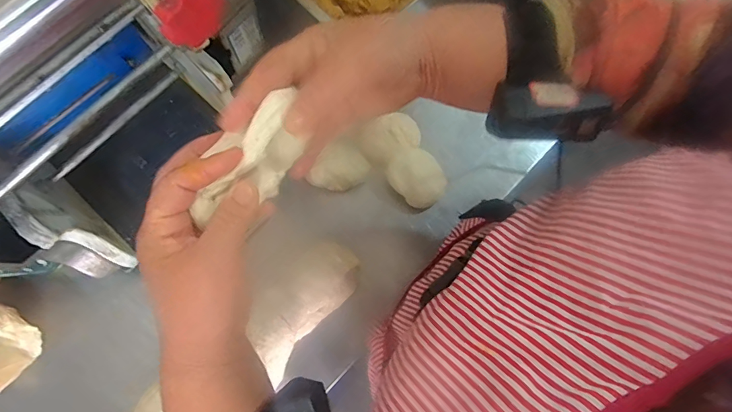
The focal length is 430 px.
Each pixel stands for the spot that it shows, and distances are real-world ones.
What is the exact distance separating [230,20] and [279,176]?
154mm

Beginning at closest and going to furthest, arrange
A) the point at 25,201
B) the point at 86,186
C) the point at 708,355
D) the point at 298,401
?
the point at 708,355 → the point at 298,401 → the point at 25,201 → the point at 86,186

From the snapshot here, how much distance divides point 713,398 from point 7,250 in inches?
19.25

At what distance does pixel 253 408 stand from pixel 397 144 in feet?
1.20

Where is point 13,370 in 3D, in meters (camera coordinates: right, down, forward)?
(-0.426, 0.199, 0.515)

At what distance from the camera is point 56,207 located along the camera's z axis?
437mm

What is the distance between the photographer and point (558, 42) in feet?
0.87

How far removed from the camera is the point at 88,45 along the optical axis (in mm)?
321

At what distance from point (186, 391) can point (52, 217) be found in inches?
10.82

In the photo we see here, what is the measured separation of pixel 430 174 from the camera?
1.800 ft

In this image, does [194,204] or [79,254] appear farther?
[79,254]

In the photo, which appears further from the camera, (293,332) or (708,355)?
(293,332)

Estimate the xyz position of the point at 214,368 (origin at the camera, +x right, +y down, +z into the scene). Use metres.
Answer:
(-0.089, 0.095, 0.249)

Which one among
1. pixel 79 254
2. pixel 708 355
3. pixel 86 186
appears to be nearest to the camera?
pixel 708 355

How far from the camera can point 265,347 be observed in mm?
464

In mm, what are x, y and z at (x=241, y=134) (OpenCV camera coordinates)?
(-79, -45, 270)

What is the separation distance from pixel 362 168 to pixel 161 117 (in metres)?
0.29

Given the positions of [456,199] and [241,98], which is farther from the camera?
[456,199]

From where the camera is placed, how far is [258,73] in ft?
0.87

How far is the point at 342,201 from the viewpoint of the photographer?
0.60 metres

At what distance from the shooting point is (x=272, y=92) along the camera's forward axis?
0.27m

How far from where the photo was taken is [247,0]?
1.157 feet

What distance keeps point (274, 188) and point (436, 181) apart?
0.989ft
